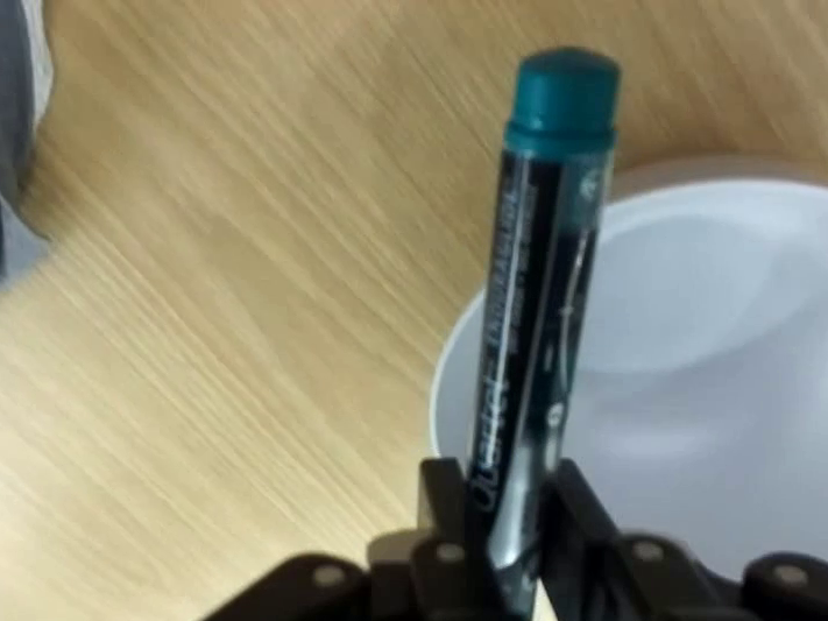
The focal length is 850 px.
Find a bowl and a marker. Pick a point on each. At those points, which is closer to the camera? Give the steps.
Bowl: pixel (766, 396), depth ≈ 32.9 cm
Marker: pixel (545, 268), depth ≈ 12.6 cm
Compare the depths: 12.6 < 32.9
Closer: marker
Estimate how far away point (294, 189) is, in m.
0.316
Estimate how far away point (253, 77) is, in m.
0.292
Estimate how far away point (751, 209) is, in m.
0.289
